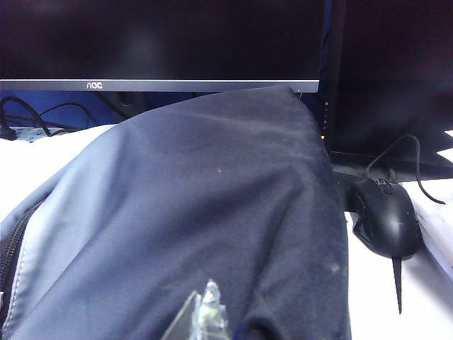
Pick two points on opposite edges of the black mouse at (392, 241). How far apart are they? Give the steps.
Real size ≈ 5.4 cm
Endpoints: (372, 249), (420, 232)
Size in the image = √((420 - 372)² + (249 - 232)²) = 51 px
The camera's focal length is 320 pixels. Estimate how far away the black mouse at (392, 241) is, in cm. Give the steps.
Distance = focal length × real size / size in the image = 320 × 5.4 / 51 = 33.9 cm
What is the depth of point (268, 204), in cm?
15.7
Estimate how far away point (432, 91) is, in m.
0.418
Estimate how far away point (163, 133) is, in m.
0.225
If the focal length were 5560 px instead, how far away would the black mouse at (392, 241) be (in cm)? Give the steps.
Distance = focal length × real size / size in the image = 5560 × 5.4 / 51 = 588.7 cm
